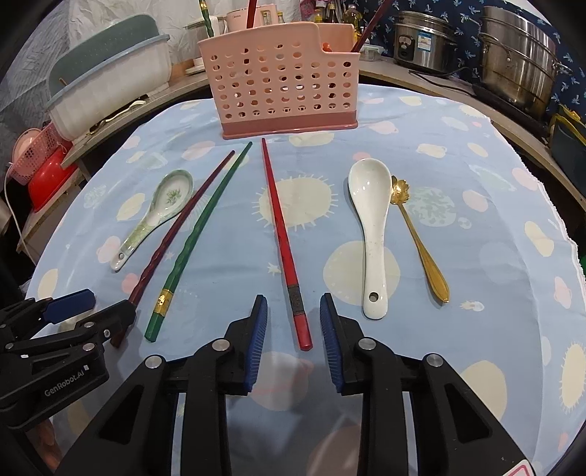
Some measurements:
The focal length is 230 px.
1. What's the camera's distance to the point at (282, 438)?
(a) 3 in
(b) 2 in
(a) 3 in
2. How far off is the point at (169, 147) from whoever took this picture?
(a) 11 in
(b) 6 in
(a) 11 in
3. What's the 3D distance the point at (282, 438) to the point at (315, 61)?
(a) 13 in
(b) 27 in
(a) 13 in
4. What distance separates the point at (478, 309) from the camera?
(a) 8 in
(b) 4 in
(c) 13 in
(b) 4 in
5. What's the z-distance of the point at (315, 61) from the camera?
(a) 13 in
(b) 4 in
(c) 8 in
(c) 8 in
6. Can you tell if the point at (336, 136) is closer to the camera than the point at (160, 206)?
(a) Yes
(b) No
(b) No
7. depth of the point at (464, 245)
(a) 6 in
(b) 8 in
(a) 6 in
